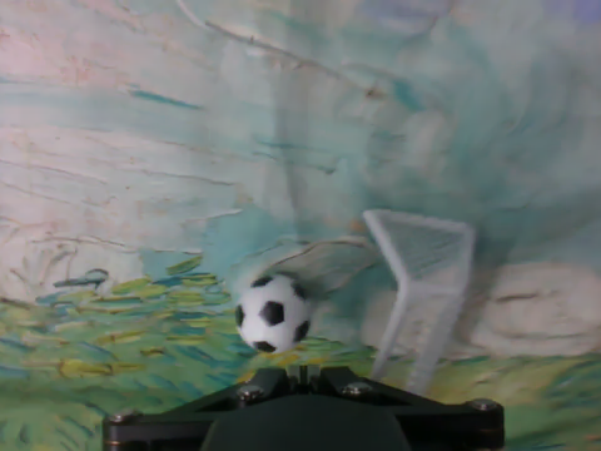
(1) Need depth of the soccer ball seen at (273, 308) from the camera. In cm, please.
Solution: Looks like 25.5 cm.
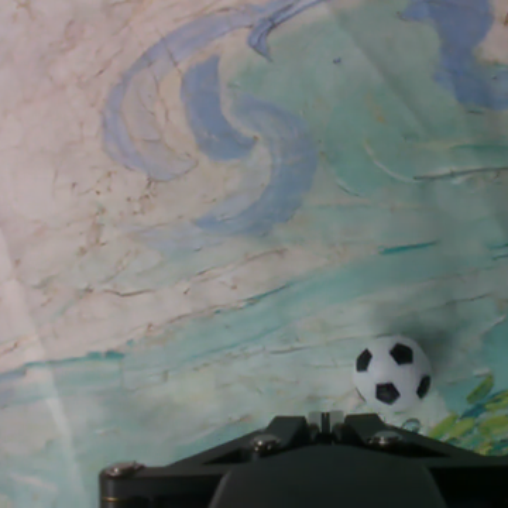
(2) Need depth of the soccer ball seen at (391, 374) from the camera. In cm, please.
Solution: Looks like 26.7 cm.
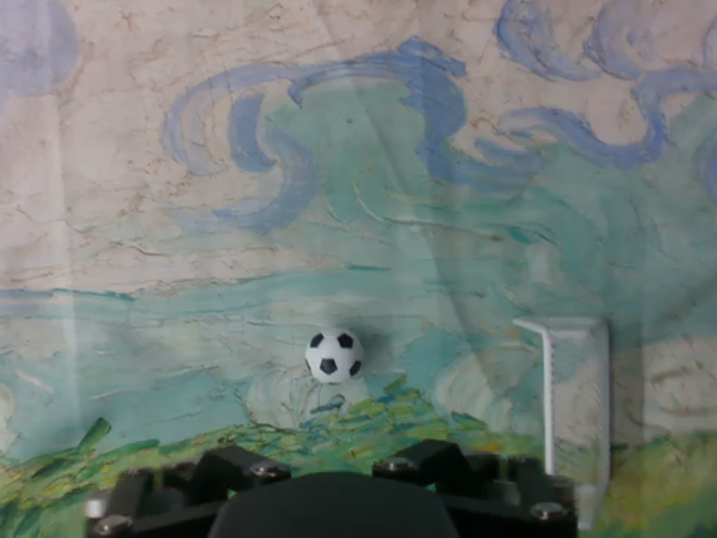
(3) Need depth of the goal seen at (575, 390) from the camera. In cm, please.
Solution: Looks like 42.3 cm.
